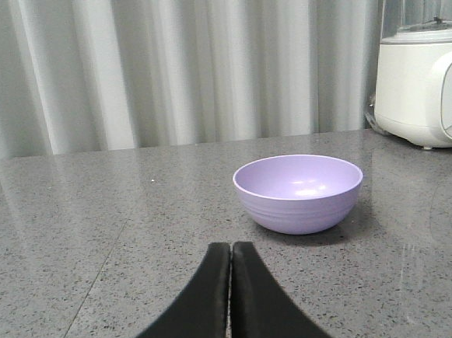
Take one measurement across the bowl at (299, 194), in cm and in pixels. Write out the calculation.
Physical size ≈ 11.6 cm
Opposite edges: (238, 194), (357, 194)
Size in the image = 357 - 238 = 119 px
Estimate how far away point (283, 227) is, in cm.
37.8
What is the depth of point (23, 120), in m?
0.823
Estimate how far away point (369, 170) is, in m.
0.572
